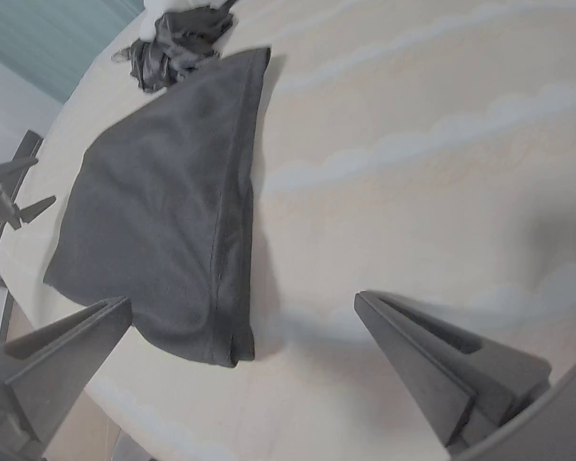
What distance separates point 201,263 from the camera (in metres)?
0.133

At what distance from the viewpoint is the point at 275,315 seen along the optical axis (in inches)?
4.76

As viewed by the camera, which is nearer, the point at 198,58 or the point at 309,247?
the point at 309,247

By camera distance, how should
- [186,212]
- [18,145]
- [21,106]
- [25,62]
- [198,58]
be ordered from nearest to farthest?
[186,212] → [198,58] → [25,62] → [21,106] → [18,145]

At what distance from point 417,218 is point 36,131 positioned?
3094 millimetres

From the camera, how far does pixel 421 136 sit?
110mm

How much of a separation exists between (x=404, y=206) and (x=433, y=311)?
4.5 centimetres

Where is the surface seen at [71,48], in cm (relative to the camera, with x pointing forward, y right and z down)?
(114.1, -174.2, -144.0)

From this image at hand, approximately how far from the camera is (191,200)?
0.143m

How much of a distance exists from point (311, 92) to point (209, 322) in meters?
0.152

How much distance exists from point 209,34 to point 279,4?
90 mm

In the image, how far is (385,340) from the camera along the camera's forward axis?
83 mm

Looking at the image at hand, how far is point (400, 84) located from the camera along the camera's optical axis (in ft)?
0.396

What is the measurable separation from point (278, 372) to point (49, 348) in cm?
9.4

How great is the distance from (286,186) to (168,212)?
8.1 cm

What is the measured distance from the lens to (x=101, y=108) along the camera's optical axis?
40.8cm

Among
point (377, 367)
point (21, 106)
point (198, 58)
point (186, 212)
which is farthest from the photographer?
point (21, 106)

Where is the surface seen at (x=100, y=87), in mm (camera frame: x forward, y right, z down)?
(506, -546, -406)

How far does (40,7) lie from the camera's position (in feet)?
2.314

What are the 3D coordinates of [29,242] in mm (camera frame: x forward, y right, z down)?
(388, -594, 66)

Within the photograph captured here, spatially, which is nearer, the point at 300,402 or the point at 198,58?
the point at 300,402

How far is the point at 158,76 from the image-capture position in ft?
0.742

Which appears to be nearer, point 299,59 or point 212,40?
point 299,59
